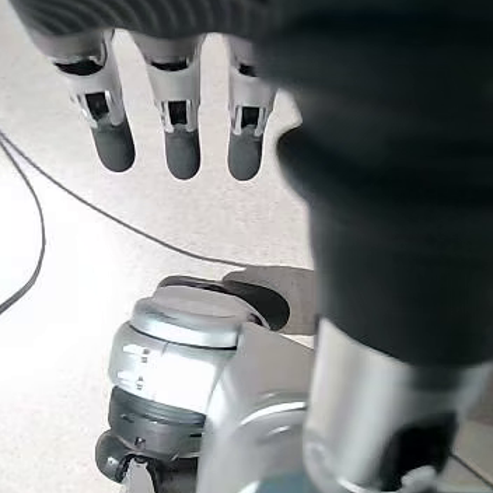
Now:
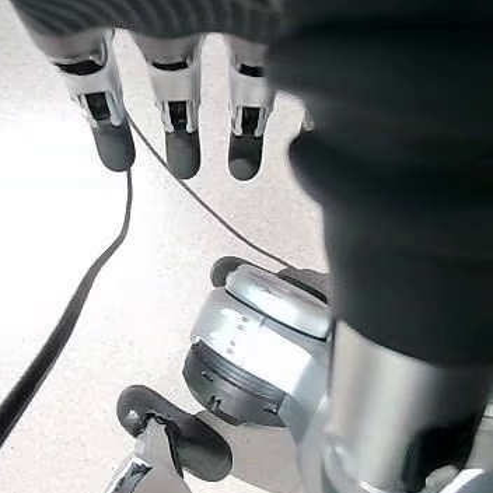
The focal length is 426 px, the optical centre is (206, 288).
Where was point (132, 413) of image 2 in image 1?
[110, 460]
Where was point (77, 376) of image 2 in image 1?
[48, 436]
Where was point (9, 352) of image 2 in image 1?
out of view
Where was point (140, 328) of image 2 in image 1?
[99, 371]
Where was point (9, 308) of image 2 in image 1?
out of view
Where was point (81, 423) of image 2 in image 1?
[64, 483]
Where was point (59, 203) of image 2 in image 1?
out of view
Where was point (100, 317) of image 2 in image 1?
[56, 371]
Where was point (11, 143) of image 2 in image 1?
out of view
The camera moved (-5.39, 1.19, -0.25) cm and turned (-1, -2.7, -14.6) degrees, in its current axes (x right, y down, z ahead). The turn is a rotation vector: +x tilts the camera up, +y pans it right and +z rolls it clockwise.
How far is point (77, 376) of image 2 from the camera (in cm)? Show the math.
Match in image 1: (48, 436)
Lens distortion: small
With the camera's turn undone = (48, 436) rotated by (1, 2.7, 14.6) degrees = (41, 384)
Shift in x = 41 - 77 = -36 px
Pixels from centre = 41 - 206 = -165 px
Depth = (focal length * move right - pixels from centre * move ahead) / shift = (426 * (-5.39) - (-165) * (-0.25)) / (-36) = (-2296.14 - 41.25) / (-36) = -2337.39 / (-36) = 64.9 cm
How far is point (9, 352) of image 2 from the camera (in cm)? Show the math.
Match in image 1: out of view, so can't triangulate
Depth: about 65.6 cm
